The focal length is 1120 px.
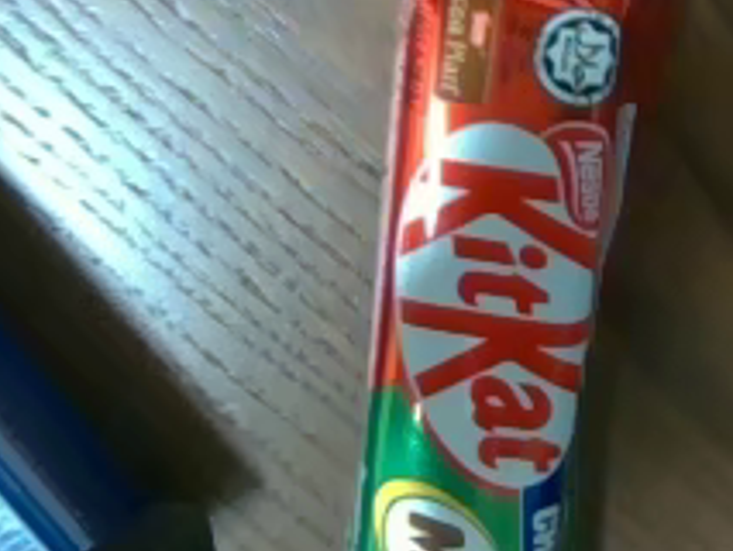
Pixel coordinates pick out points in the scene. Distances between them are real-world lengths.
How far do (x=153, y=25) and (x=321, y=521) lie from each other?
0.221 ft

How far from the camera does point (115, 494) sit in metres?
0.144

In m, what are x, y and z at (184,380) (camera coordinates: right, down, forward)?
(-0.022, 0.013, 0.148)

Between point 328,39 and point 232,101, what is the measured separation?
0.045 feet

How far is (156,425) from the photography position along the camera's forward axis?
150mm

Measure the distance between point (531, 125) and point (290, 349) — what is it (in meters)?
0.049

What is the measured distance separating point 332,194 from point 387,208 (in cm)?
1.5

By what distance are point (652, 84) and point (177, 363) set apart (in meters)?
0.069

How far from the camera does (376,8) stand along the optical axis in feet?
0.431

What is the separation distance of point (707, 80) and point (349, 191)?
4.6 cm

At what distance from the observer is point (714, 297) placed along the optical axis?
0.450ft

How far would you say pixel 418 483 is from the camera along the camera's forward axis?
127mm

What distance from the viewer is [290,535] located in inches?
6.07

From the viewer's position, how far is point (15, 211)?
14.4 cm

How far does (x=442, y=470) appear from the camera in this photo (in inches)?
4.94

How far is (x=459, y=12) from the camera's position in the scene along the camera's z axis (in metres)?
0.113

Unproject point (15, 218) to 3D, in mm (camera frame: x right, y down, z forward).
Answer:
(-42, -7, 144)

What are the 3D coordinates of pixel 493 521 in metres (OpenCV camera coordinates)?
(0.015, 0.027, 0.126)
